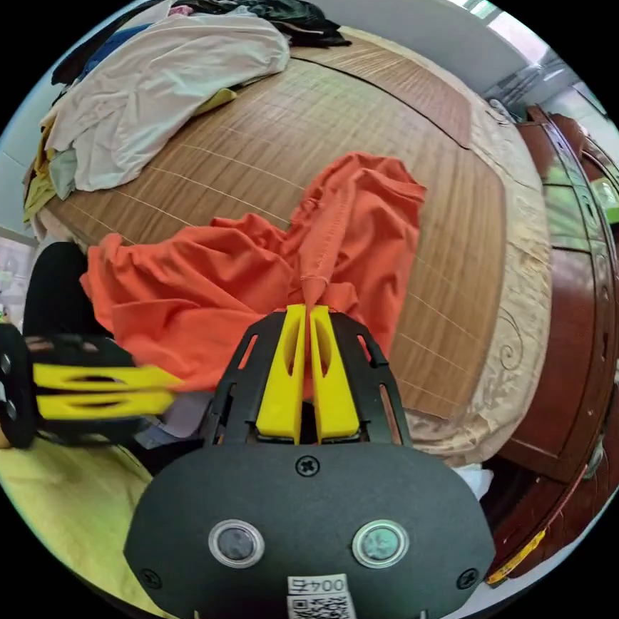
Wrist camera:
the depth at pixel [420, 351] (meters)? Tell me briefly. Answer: The picture puts pixel [420, 351] at a depth of 0.322 meters.
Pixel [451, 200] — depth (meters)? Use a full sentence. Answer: In this image, the depth of pixel [451, 200] is roughly 0.354 meters.
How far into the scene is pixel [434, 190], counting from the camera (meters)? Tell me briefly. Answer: The distance from the camera to pixel [434, 190] is 0.346 meters.
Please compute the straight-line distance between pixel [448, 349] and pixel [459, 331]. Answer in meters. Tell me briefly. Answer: The distance of pixel [448, 349] from pixel [459, 331] is about 0.050 meters.
